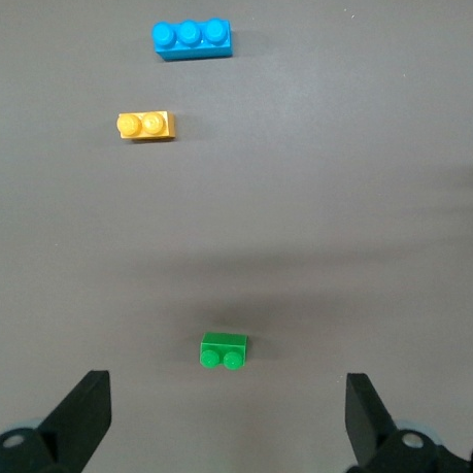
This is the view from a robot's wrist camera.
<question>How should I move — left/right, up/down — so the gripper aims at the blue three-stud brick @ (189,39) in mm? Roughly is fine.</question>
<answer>70 millimeters left, then 263 millimeters up</answer>
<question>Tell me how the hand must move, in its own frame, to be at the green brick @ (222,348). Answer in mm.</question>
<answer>37 millimeters left, then 136 millimeters down, then 379 millimeters forward</answer>
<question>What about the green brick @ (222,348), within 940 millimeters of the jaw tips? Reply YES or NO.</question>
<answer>YES</answer>
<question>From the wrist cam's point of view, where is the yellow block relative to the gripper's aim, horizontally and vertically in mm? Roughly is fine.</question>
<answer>141 millimeters left, then 163 millimeters up</answer>
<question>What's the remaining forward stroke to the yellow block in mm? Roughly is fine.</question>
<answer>347 millimeters</answer>
